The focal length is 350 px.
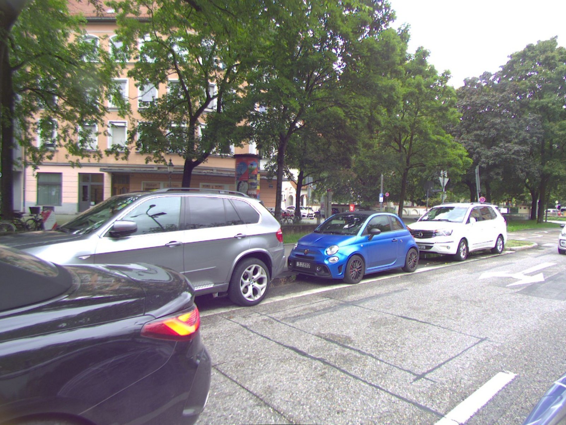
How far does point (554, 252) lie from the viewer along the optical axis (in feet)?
42.8

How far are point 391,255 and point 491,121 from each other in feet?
88.6

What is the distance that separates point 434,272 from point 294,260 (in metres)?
3.64

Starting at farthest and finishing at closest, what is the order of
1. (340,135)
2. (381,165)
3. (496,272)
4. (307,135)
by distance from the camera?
(381,165)
(307,135)
(340,135)
(496,272)

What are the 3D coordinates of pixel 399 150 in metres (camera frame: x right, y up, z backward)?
(7.57, 3.88, -22.85)

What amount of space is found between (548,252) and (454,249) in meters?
5.30

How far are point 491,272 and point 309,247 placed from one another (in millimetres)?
4804

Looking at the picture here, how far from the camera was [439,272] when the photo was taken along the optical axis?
28.2ft

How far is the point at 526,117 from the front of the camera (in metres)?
29.4

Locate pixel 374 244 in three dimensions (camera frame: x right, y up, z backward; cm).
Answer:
(200, -67, -765)

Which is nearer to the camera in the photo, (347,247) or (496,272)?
(347,247)

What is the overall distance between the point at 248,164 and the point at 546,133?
25.8 m

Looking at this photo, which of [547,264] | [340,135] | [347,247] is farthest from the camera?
[340,135]

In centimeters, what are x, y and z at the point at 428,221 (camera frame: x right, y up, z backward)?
(483, -27, -1164)

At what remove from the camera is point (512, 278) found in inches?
310

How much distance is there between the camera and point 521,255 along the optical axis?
39.7 ft

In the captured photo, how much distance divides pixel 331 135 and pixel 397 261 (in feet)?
22.7

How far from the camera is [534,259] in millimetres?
11028

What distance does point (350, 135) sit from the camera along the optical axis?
1245 cm

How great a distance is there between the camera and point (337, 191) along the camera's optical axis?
4751cm

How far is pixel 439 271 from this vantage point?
873 cm

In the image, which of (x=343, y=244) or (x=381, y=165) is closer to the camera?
(x=343, y=244)

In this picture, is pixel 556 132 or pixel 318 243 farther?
pixel 556 132
